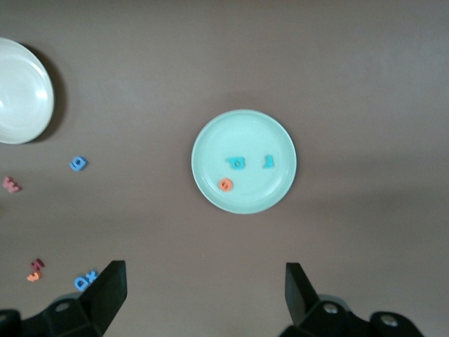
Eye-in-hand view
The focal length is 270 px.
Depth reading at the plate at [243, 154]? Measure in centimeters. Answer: 53.3 cm.
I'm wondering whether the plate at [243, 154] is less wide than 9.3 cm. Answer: No.
